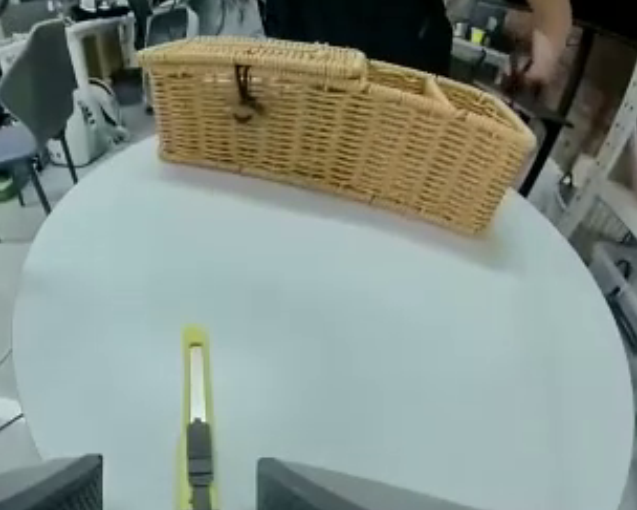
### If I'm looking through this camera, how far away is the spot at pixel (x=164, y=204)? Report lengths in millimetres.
229 millimetres.

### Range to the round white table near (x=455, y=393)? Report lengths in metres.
0.166 metres, roughly.

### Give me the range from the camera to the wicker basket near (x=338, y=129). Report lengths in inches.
The wicker basket near (x=338, y=129) sits about 9.9 inches away.

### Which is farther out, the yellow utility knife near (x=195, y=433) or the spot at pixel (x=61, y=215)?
It's the spot at pixel (x=61, y=215).

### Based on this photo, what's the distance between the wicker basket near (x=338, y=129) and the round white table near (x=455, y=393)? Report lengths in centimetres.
Around 19.3 centimetres.

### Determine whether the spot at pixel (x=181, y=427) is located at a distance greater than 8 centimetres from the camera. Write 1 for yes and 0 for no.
1

